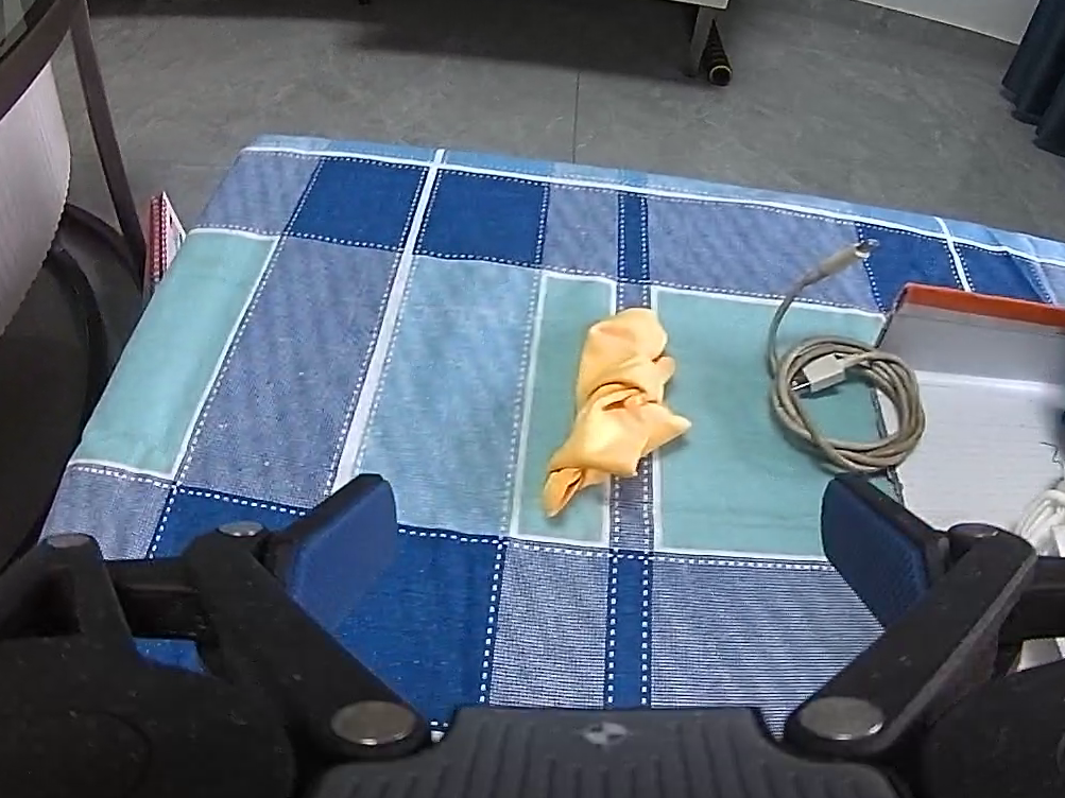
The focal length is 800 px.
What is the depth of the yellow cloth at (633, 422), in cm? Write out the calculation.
Physical span: about 3.6 cm
Endpoints: (578, 406), (678, 435)
Span in pixels = sqrt((678 - 578)^2 + (435 - 406)^2) = 104 px
Depth = focal length * physical span / span in pixels = 800 * 3.6 / 104 = 27.7 cm
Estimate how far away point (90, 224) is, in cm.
72.8
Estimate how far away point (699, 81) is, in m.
1.237
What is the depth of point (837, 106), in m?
1.269
